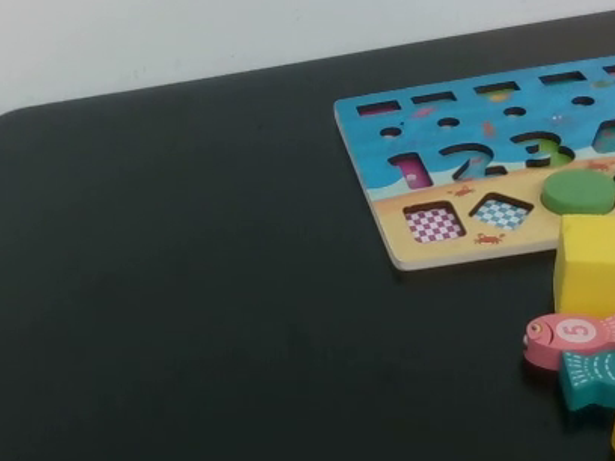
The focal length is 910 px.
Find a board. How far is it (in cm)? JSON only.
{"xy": [455, 157], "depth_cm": 50.3}
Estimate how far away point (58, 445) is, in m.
0.369
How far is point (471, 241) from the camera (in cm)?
43.8
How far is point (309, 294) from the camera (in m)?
0.428
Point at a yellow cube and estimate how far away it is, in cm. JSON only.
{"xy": [606, 267], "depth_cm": 37.0}
